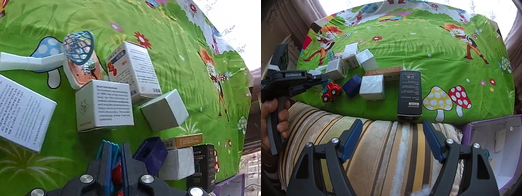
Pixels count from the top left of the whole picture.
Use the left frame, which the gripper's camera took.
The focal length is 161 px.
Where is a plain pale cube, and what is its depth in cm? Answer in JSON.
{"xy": [164, 110], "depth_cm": 18.6}
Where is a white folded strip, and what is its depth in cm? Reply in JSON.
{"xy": [21, 61], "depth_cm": 13.0}
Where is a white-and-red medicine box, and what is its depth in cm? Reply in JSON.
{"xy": [133, 70], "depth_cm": 16.3}
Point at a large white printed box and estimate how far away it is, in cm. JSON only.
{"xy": [0, 104], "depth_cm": 9.3}
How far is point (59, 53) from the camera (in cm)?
16.9
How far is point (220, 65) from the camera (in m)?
0.52
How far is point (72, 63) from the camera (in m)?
0.15
